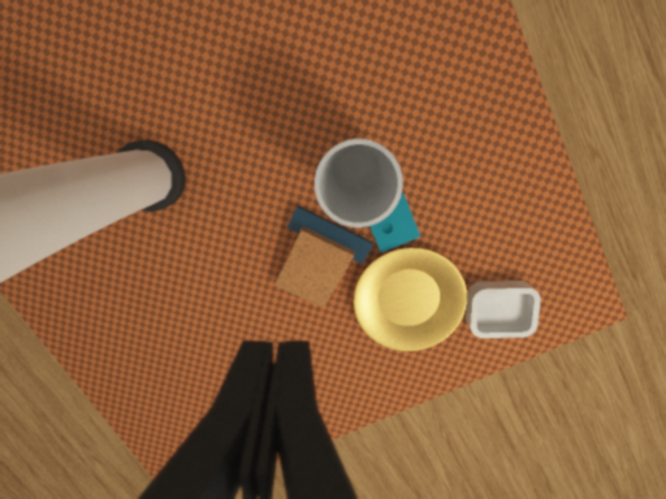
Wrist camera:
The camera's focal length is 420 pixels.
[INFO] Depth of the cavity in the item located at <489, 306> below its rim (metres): 0.020
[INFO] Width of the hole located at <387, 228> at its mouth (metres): 0.015
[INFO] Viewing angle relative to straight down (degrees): 18
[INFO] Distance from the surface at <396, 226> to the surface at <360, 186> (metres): 0.071
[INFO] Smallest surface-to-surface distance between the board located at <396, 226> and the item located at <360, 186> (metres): 0.016
